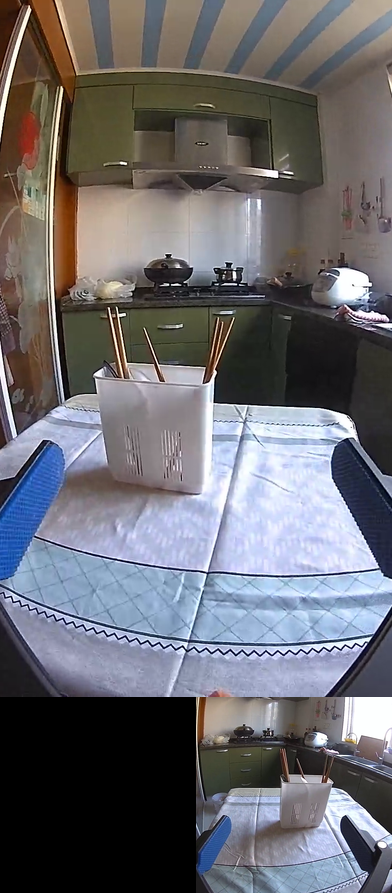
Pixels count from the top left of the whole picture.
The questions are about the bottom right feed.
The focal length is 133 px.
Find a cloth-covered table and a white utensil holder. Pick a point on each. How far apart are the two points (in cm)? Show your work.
Cloth-covered table: pixel (265, 846), depth ≈ 32.2 cm
White utensil holder: pixel (304, 803), depth ≈ 36.4 cm
Gap across the image ≈ 15.4 cm
Depth gap = 36.4 − 32.2 = 4.2 cm
Distance = √(gap across the image² + depth gap²) = √(15.4² + 4.2²) = 16.0 cm
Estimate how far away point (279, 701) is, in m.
2.21
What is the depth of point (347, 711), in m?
1.60
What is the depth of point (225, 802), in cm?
49.7
